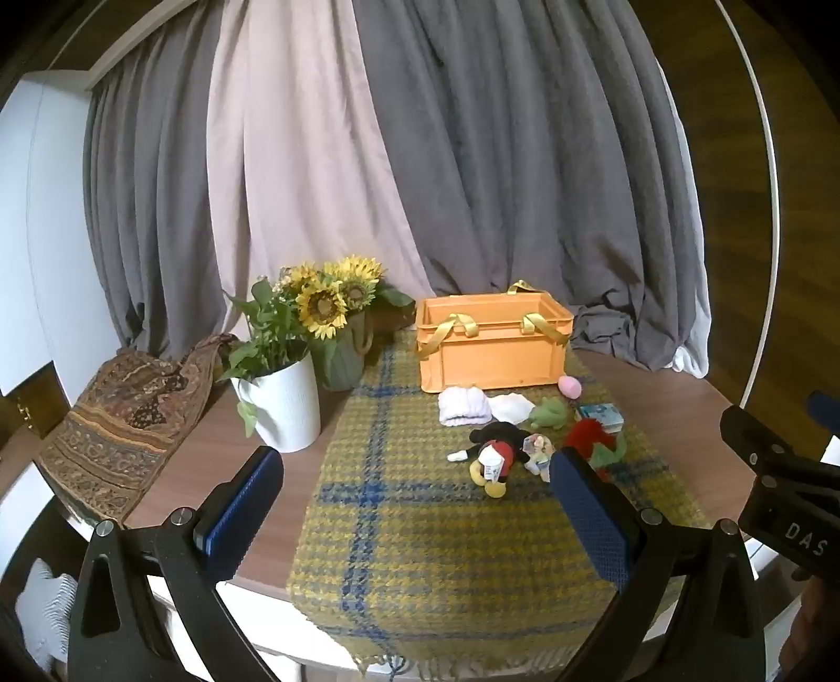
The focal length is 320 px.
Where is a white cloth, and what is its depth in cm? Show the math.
Location: (462, 406)
Edges: (439, 407), (489, 404)
Apparent size = sqrt((489 - 439)^2 + (407 - 404)^2) = 50 px
Actual size ≈ 8.2 cm
Distance = focal length * actual size / apparent size = 320 * 8.2 / 50 = 52.5 cm
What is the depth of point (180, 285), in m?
0.698
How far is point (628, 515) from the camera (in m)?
0.064
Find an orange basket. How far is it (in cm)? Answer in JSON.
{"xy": [508, 339], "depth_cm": 56.1}
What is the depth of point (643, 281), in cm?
58.2
